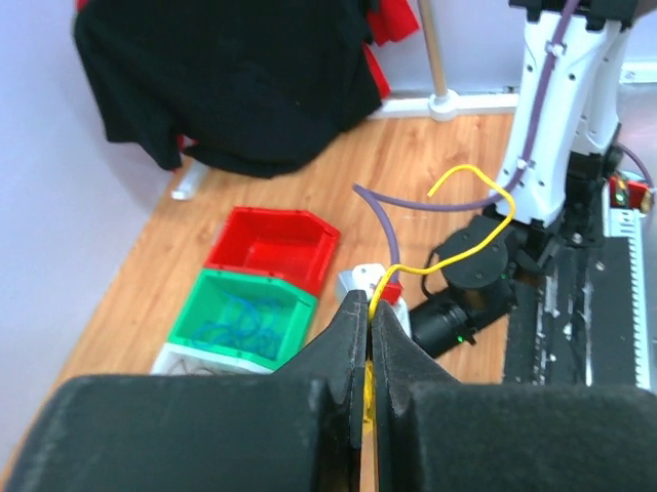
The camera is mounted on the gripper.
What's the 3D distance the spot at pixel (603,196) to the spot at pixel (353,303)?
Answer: About 25.4 in
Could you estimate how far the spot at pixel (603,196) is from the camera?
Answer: About 24.7 in
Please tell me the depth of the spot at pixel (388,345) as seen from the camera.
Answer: About 3.9 in
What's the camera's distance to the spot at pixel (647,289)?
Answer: About 21.3 in
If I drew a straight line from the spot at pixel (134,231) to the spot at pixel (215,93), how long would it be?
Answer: About 13.0 in
